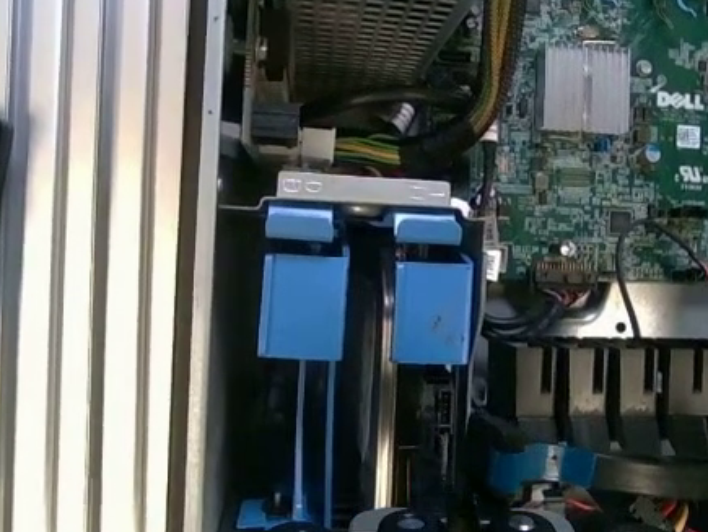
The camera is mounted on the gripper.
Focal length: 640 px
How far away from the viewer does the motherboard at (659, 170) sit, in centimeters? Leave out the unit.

30.4

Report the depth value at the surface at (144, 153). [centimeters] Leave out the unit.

31.0

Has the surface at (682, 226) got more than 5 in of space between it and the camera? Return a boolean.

True

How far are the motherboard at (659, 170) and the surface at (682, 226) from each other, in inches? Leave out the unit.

1.2

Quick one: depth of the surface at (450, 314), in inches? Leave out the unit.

6.4

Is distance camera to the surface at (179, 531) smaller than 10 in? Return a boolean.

True

